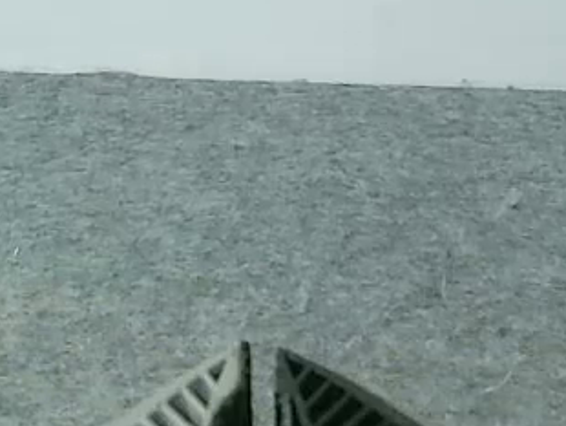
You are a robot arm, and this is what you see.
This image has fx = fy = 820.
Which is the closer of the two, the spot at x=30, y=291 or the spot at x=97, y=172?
the spot at x=30, y=291

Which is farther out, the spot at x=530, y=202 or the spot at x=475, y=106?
the spot at x=475, y=106

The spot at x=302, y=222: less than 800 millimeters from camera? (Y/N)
Y

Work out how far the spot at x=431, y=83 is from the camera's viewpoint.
around 532 millimeters

